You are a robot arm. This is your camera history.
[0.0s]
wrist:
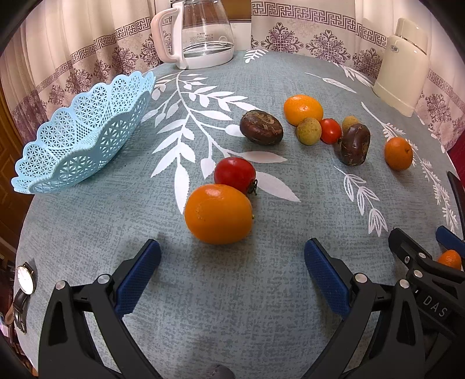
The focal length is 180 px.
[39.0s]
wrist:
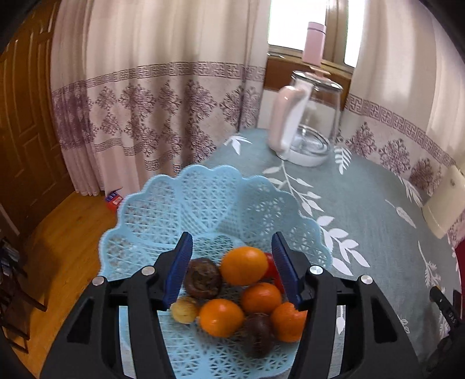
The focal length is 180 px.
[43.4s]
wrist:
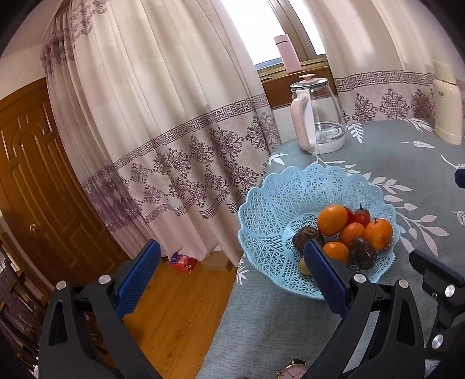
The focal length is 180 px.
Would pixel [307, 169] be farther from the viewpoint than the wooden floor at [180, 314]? No
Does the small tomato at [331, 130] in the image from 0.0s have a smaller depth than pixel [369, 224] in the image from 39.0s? Yes
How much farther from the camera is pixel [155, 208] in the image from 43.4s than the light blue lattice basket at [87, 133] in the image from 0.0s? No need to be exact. 897 mm
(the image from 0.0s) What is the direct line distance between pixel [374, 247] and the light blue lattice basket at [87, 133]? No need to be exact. ~355 mm
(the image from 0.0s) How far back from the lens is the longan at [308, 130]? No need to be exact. ~149 mm
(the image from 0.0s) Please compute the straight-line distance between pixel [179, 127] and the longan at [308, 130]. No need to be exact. ~137 mm
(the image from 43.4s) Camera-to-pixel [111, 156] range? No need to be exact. ~881 mm
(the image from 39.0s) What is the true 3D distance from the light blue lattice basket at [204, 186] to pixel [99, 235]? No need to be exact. ~1138 mm
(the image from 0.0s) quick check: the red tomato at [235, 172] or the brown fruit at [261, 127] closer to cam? The red tomato
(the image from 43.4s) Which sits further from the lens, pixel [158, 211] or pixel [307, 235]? Pixel [158, 211]
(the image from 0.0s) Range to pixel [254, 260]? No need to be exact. ~104 mm
